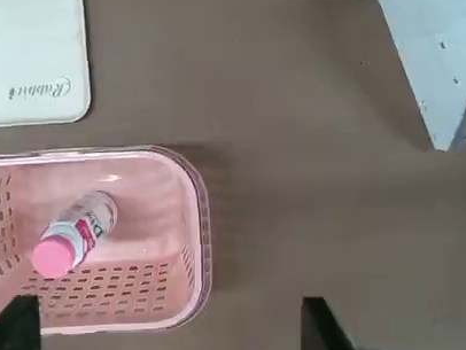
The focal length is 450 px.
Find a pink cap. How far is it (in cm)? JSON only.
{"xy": [53, 256], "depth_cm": 43.5}
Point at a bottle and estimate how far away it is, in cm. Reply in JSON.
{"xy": [86, 222], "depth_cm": 49.6}
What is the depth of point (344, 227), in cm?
63.9
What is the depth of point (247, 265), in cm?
64.5
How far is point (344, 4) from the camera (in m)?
0.605
